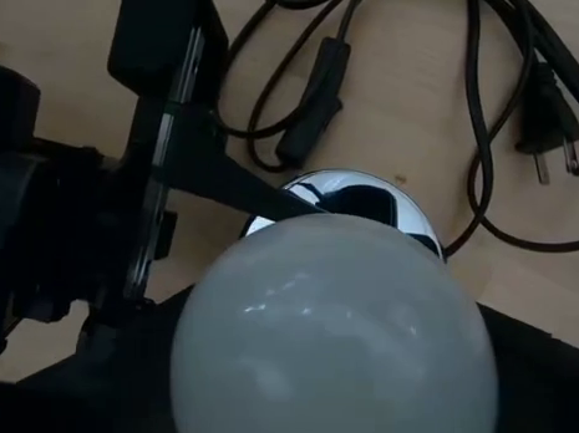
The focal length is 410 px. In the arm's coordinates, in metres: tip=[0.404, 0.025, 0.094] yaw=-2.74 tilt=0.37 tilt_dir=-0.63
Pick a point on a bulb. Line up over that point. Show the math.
Bulb: at (331, 330)
Spot straight below the gripper: (316, 294)
Error right in the picture ≈ 0.006 m
Error up in the picture ≈ 0.005 m, after correcting for the viewing angle (in raw pixels, the point is below the landing spot)
Picture right, in the arm's axes = (cos(yaw), sin(yaw)) = (cos(-2.74), sin(-2.74)) = (-0.920, -0.391)
Picture up, in the arm's axes = (-sin(yaw), cos(yaw)) = (0.391, -0.920)
Move = error right * picture right + error up * picture up = 0.006 * (-0.920, -0.391) + 0.005 * (0.391, -0.920) = (-0.004, -0.007) m
Target = tip + move = (0.404, 0.025) + (-0.004, -0.007) = (0.400, 0.018) m
Length of the move = sqrt((-0.004)^2 + (-0.007)^2) = 0.008 m
Lined up before moving (within 0.02 m)? 0.008 < 0.02, so yes
